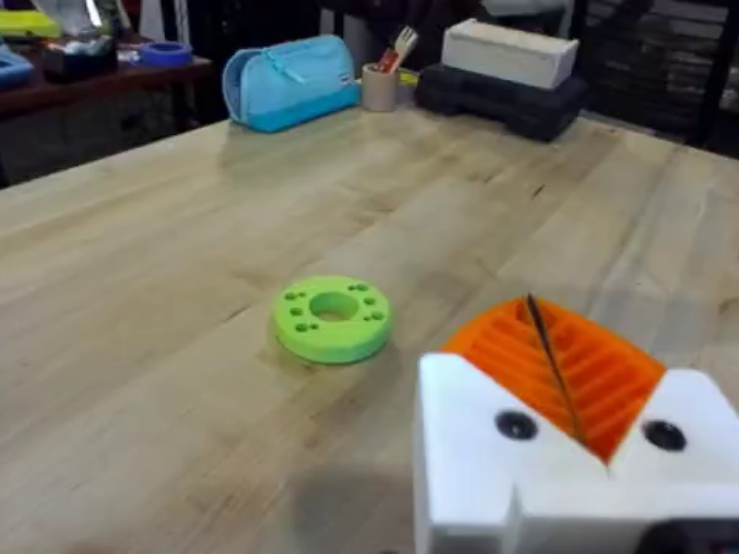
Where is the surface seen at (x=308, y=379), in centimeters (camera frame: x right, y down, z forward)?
(-4.2, 7.2, 39.5)

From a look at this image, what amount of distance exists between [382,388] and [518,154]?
19.68 inches

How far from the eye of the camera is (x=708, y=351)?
17.85 inches

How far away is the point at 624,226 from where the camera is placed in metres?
0.623

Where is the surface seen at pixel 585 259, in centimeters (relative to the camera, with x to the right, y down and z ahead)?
(21.9, -1.8, 55.9)

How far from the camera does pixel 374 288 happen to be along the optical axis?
1.494ft

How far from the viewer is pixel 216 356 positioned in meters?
0.408

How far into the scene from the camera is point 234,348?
41.5 cm

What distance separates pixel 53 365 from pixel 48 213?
0.223 meters

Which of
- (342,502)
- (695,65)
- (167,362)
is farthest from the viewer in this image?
(695,65)

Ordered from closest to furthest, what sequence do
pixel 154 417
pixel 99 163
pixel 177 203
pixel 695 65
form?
pixel 154 417, pixel 177 203, pixel 99 163, pixel 695 65

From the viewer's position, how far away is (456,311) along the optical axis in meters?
0.471

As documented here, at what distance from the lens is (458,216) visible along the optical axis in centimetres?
61.2

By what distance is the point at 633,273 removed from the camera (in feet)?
1.785

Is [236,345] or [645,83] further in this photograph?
[645,83]

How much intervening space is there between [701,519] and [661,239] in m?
0.586

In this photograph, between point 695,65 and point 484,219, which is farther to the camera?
point 695,65

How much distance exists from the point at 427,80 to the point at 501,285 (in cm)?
52.4

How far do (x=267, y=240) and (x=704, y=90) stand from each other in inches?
59.81

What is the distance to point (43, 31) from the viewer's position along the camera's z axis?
1.447m

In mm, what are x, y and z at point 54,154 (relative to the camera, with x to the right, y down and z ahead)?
(-1278, -498, 2346)

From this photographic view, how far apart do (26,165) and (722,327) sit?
2460 millimetres

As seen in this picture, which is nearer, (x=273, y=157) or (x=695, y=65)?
(x=273, y=157)
